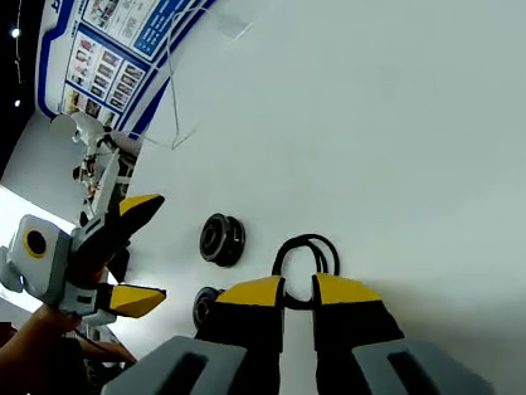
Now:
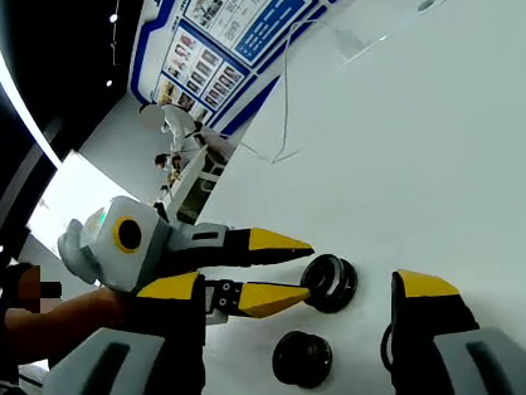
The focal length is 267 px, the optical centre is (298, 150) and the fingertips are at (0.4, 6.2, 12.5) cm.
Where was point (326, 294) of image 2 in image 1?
[217, 250]
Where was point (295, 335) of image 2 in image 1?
[206, 291]
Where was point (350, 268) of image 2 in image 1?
[235, 222]
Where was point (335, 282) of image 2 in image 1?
[223, 236]
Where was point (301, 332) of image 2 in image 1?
[210, 288]
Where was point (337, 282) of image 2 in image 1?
[224, 236]
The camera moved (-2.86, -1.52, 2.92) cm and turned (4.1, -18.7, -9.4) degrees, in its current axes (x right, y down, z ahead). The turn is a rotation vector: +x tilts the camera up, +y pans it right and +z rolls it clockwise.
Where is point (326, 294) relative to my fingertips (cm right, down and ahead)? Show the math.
In image 1: (217, 250)
Lens distortion: too large to triangulate
Estimated depth ≈ 15.8 cm
Right of the camera ≈ 1.9 cm
Down from the camera ≈ 9.6 cm
From the fingertips = (right, down, depth) - fingertips = (1.9, 9.6, 15.8) - (0.4, 6.2, 12.5) = (1.5, 3.4, 3.3) cm
Is that point where the fingertips would close? no
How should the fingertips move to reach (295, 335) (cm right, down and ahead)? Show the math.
In image 1: (206, 291)
Lens distortion: too large to triangulate
Estimated depth ≈ 15.0 cm
Right of the camera ≈ -0.2 cm
Down from the camera ≈ 12.5 cm
From the fingertips = (right, down, depth) - fingertips = (-0.2, 12.5, 15.0) - (0.4, 6.2, 12.5) = (-0.6, 6.3, 2.5) cm
Is that point where the fingertips would close? no
